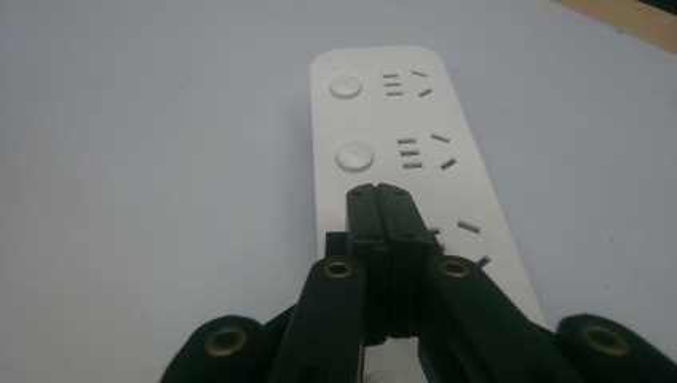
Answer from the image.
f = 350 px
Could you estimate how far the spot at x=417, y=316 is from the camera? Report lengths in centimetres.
It's about 7.6 centimetres away.
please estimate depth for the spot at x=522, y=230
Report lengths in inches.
Around 6.2 inches.
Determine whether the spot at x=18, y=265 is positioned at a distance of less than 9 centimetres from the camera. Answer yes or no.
No
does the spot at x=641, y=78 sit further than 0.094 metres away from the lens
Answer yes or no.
Yes
